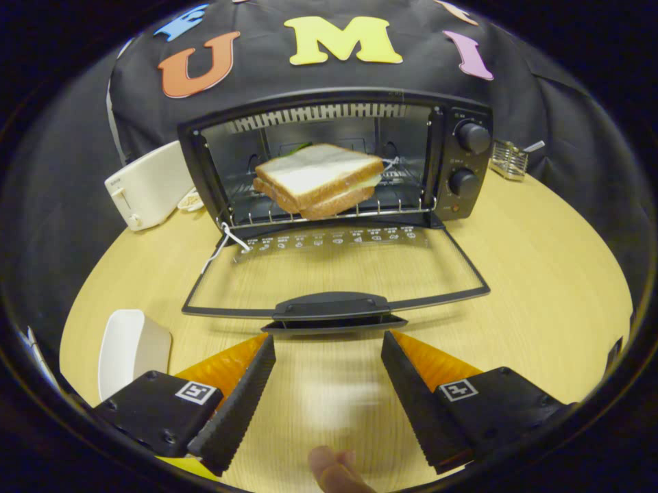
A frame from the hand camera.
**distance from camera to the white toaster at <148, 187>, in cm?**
Approx. 30.6 cm

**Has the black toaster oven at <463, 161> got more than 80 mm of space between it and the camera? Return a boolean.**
True

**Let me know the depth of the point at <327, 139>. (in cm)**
Approx. 35.7 cm

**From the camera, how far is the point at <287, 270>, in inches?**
Approx. 9.3 in

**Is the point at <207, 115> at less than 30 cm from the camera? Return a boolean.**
True

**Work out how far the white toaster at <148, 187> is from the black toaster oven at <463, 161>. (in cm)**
Approx. 49.4 cm

